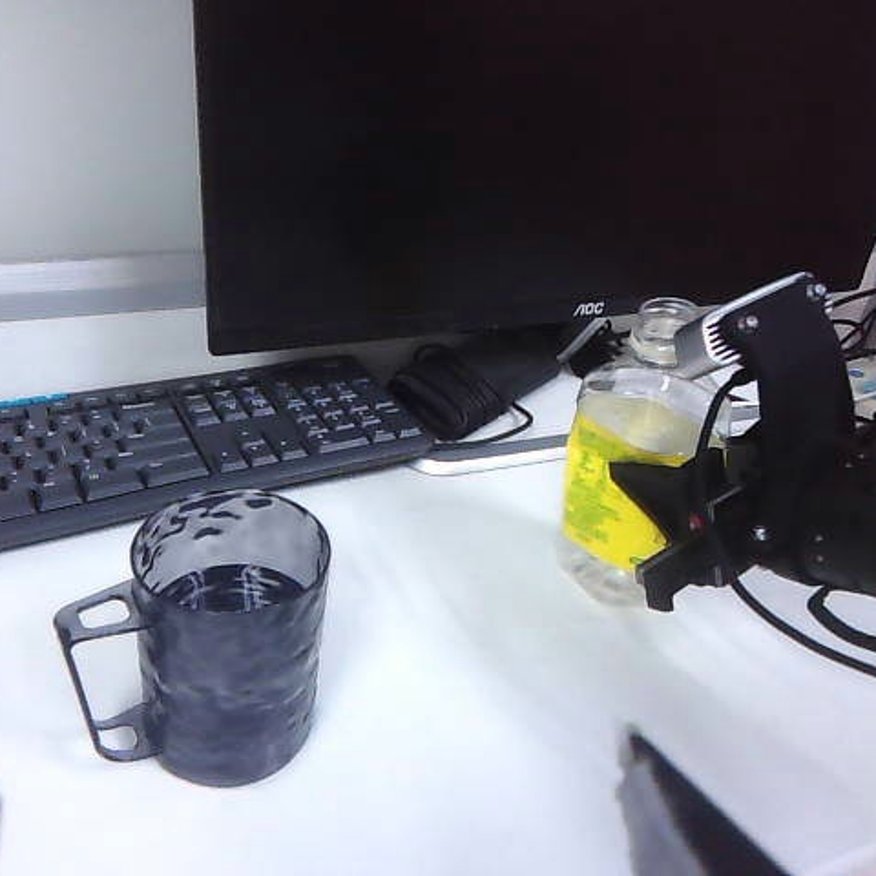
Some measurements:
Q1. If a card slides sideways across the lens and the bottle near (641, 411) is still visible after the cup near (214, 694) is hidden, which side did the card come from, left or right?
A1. left

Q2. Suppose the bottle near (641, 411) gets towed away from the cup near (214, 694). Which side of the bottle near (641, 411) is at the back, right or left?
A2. left

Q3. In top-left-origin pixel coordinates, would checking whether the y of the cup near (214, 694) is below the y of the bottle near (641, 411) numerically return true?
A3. no

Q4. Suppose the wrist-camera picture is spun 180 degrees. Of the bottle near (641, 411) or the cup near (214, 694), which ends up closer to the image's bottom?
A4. the bottle

